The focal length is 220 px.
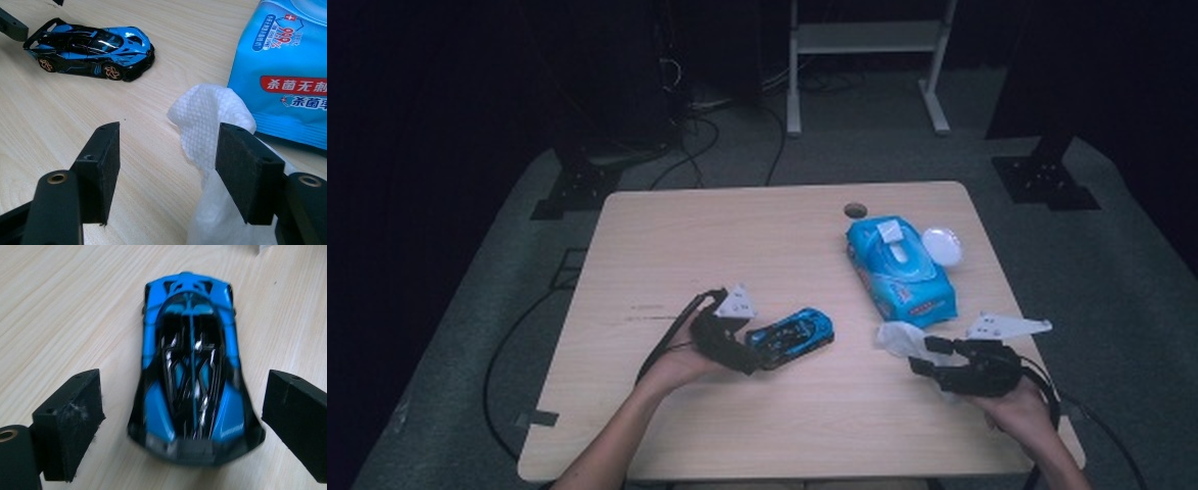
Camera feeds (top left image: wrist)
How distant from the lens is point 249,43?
0.149 m

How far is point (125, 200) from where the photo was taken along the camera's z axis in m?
0.155

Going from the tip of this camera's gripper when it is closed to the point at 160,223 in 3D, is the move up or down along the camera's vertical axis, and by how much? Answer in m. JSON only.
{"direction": "down", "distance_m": 0.057}

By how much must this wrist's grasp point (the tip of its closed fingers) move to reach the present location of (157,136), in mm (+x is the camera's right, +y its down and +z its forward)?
(-6, 3, 73)

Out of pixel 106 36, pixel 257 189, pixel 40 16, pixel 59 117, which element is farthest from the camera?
pixel 40 16

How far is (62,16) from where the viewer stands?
354 mm

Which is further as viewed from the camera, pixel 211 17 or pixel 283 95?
pixel 211 17

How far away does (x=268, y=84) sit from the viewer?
145 mm

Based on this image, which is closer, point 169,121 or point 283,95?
point 283,95

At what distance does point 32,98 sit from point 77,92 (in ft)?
0.172

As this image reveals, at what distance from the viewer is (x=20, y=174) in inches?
6.91

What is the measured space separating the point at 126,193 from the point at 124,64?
127 millimetres

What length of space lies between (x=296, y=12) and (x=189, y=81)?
97 mm

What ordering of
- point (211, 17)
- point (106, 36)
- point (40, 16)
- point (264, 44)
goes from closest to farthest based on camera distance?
point (264, 44) → point (106, 36) → point (211, 17) → point (40, 16)

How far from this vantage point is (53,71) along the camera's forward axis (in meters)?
0.257

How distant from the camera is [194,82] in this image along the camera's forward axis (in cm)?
22.0

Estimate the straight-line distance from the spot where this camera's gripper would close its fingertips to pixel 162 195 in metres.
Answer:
0.060

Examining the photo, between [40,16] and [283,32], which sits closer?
[283,32]

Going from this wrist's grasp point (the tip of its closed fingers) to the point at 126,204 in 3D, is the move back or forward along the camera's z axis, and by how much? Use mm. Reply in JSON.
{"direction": "forward", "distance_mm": 40}

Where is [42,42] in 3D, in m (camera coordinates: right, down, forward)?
(-0.144, -0.096, 0.253)

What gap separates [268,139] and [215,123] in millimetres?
53

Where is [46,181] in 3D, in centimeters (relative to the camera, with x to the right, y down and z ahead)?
(-3.4, 1.7, 6.2)

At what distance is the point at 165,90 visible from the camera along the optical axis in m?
0.218

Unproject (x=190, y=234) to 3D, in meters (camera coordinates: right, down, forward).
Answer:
(0.016, 0.066, 0.132)

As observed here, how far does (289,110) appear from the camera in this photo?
0.484ft

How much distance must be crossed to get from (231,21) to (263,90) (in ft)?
0.549
